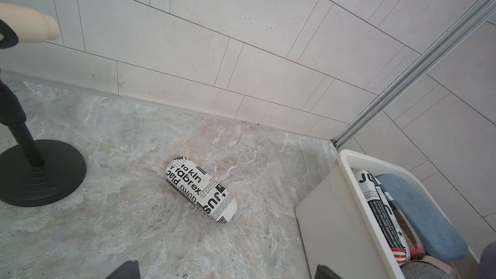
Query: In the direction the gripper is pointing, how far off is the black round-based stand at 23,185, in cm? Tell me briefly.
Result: Approx. 16.8 centimeters.
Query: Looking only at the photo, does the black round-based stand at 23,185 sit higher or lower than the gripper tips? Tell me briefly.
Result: In the photo, the black round-based stand at 23,185 appears higher than the gripper tips.
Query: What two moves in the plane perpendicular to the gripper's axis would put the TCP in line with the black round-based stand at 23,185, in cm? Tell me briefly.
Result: Shift 29.8 centimeters to the left and 6.8 centimeters down.
